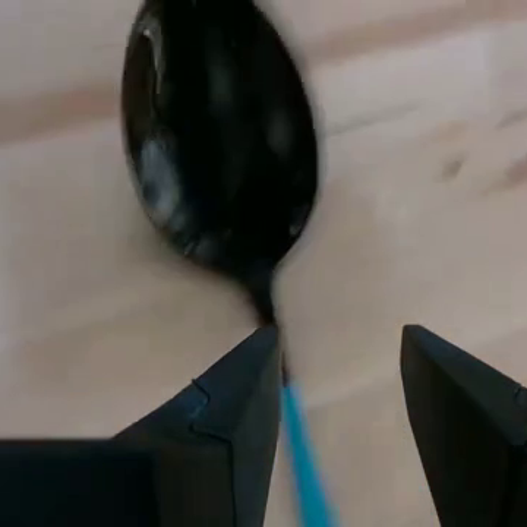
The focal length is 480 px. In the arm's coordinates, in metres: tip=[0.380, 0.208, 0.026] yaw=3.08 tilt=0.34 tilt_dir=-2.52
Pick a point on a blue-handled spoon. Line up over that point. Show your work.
Blue-handled spoon: at (220, 154)
Where the gripper would land: (328, 333)
Gap right in the picture ≈ -0.029 m
Gap up in the picture ≈ 0.042 m
Picture right, in the arm's axes = (cos(yaw), sin(yaw)) = (cos(3.08), sin(3.08)) = (-0.998, 0.062)
Picture up, in the arm's axes = (-sin(yaw), cos(yaw)) = (-0.062, -0.998)
Move = gap right × picture right + gap up × picture up = -0.029 × (-0.998, 0.062) + 0.042 × (-0.062, -0.998) = (0.026, -0.044) m
Goal = tip + move = (0.380, 0.208) + (0.026, -0.044) = (0.406, 0.164) m
Length of the move = √(0.026² + (-0.044)²) = 0.051 m
Lined up to begin with (within 0.02 m)? 0.051 ≥ 0.02, so no
